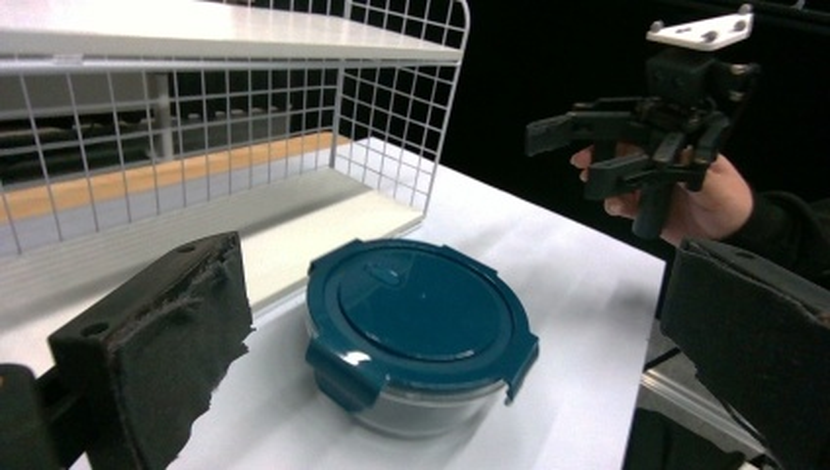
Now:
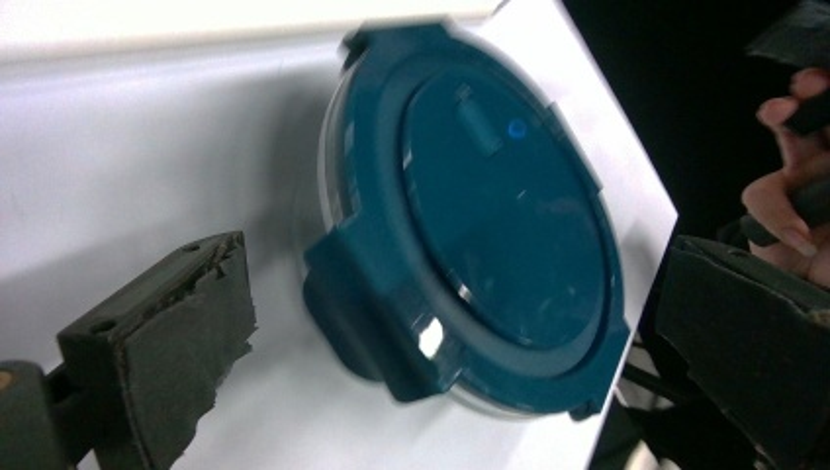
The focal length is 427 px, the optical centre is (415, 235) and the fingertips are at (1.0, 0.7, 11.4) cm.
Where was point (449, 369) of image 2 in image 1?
[379, 376]
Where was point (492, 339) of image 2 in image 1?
[417, 362]
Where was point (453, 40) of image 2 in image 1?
[364, 244]
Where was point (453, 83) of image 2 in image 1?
[364, 263]
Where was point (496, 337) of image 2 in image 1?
[420, 361]
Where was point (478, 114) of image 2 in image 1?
[383, 270]
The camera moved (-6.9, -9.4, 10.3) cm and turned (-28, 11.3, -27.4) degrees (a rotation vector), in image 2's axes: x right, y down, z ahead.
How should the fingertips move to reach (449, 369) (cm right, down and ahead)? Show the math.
Same point in image 1: (379, 376)
Lens distortion: small
With the camera's turn undone = (379, 376) rotated by (28, -11.3, 27.4) degrees = (283, 117)
Disparity in y = 117 - 369 = -252 px
Pixels from centre = 117 - 235 = -118 px
Depth = (focal length * move down - pixels from centre * move ahead) / disparity = (427 * (-9.4) - (-118) * 10.3) / (-252) = (-4013.8 - (-1215.4)) / (-252) = -2798.4 / (-252) = 11.1 cm
Right of the camera = (x - centre x) * depth / focal length = (449 - 415) * 11.1 / 427 = 0.9 cm
Down from the camera = (y - centre y) * depth / focal length = (369 - 235) * 11.1 / 427 = 3.5 cm
From the fingertips = (right, down, depth) - fingertips = (0.9, 3.5, 11.1) - (1.0, 0.7, 11.4) = (-0.1, 2.8, -0.3) cm
Between the fingers? no
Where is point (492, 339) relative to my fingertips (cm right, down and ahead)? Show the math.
Same point in image 1: (417, 362)
Lens distortion: small
With the camera's turn undone = (417, 362) rotated by (28, -11.3, 27.4) degrees = (325, 122)
Disparity in y = 122 - 339 = -217 px
Pixels from centre = 122 - 235 = -113 px
Depth = (focal length * move down - pixels from centre * move ahead) / disparity = (427 * (-9.4) - (-113) * 10.3) / (-217) = (-4013.8 - (-1163.9)) / (-217) = -2849.9 / (-217) = 13.1 cm
Right of the camera = (x - centre x) * depth / focal length = (492 - 415) * 13.1 / 427 = 2.4 cm
Down from the camera = (y - centre y) * depth / focal length = (339 - 235) * 13.1 / 427 = 3.2 cm
From the fingertips = (right, down, depth) - fingertips = (2.4, 3.2, 13.1) - (1.0, 0.7, 11.4) = (1.4, 2.5, 1.7) cm
Between the fingers? no
